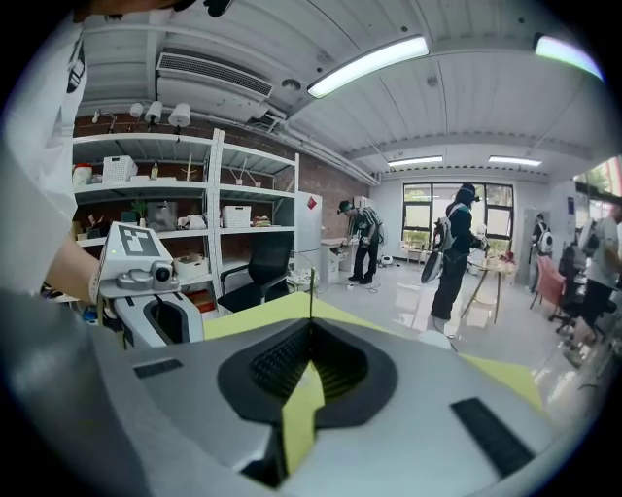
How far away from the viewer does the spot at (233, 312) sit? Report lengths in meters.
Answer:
0.983 m, roughly.
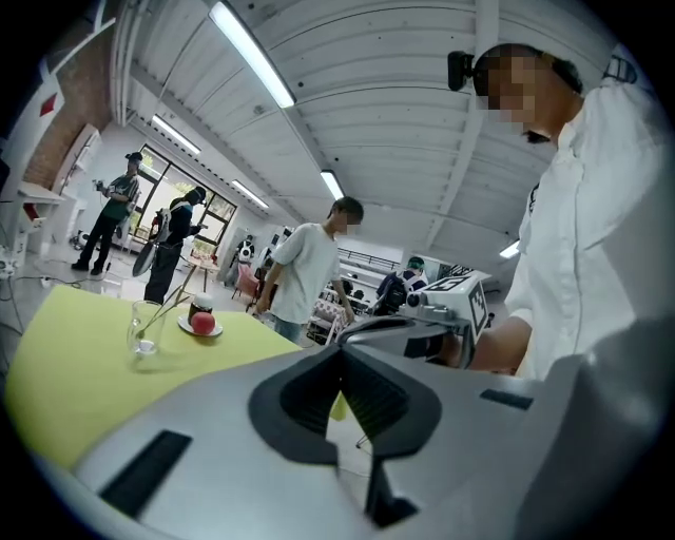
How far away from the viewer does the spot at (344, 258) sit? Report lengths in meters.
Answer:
4.361 m, roughly.
